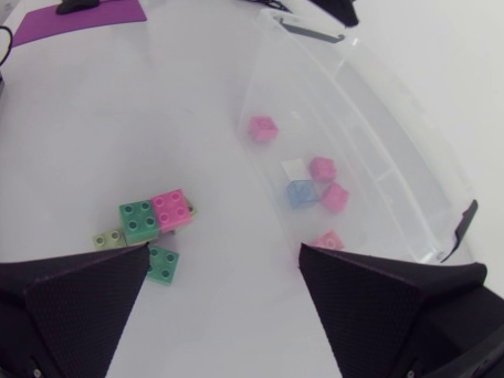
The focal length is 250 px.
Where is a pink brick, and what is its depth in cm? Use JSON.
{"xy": [169, 206], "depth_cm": 23.0}
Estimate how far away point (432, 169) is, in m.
0.231
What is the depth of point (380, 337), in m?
0.043
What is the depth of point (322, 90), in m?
0.173
